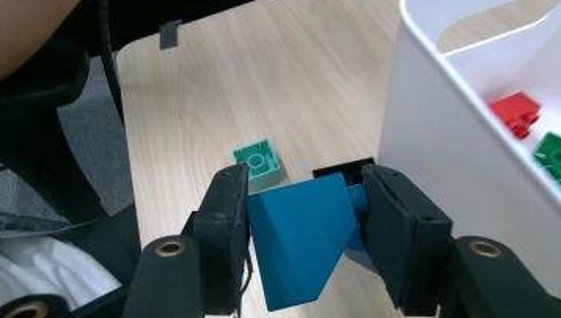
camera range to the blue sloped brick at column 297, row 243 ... 9.1cm
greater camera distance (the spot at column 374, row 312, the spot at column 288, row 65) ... the spot at column 288, row 65
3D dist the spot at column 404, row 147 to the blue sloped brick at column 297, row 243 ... 13.0cm
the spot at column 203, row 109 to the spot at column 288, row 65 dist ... 9.9cm
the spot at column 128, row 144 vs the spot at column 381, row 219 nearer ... the spot at column 381, row 219
